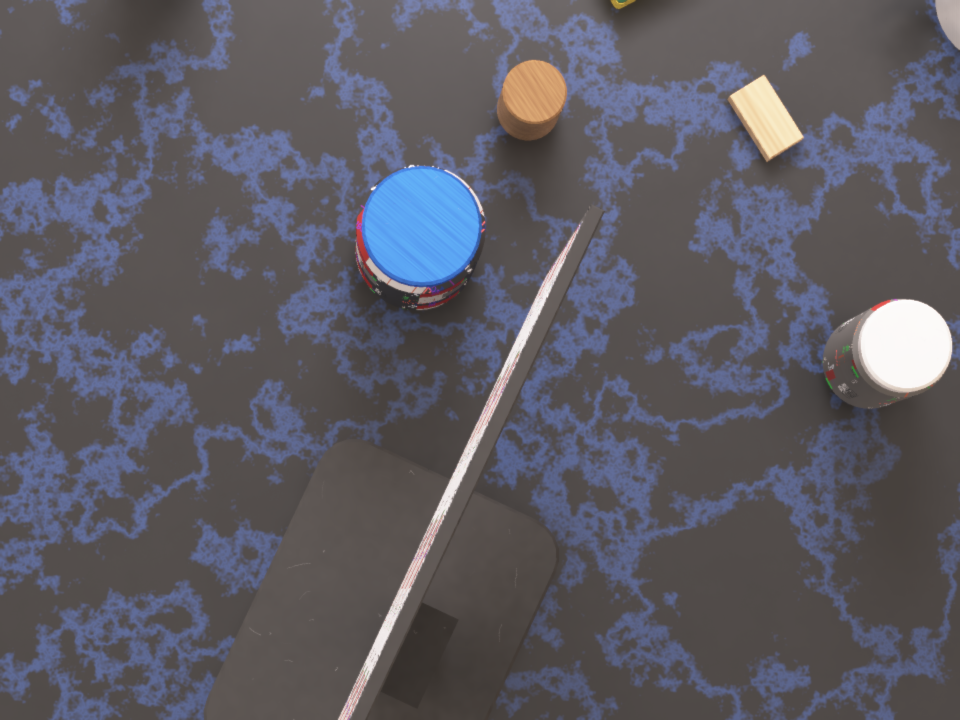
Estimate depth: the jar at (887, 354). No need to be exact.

The camera is 1.9 m from the jar at (887, 354).

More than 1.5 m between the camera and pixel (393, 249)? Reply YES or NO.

YES

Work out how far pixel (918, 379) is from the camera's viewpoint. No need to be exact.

Roughly 1.9 m.

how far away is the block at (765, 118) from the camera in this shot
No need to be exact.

2.0 m, roughly.

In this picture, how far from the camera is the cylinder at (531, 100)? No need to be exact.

The camera is 2.0 m from the cylinder at (531, 100).

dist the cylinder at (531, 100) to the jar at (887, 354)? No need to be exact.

Straight line: 0.3 m.

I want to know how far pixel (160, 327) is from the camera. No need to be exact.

Depth: 2.0 m.

